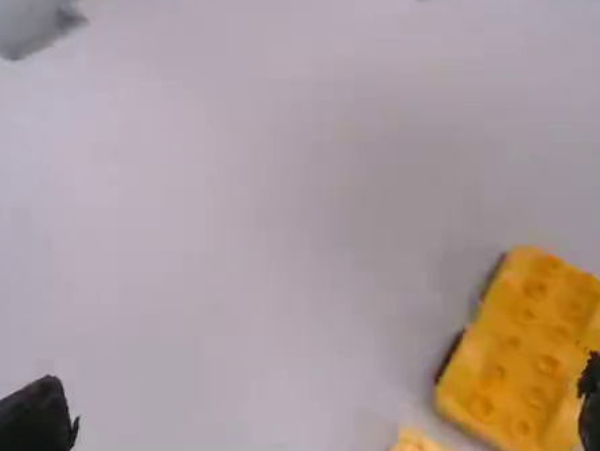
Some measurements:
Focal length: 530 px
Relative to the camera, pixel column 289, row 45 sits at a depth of 38.7cm.
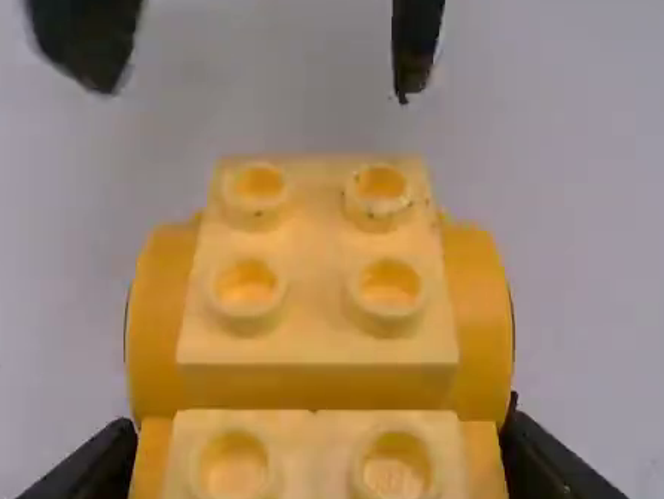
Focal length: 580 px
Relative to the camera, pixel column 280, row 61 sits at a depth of 17.3cm.
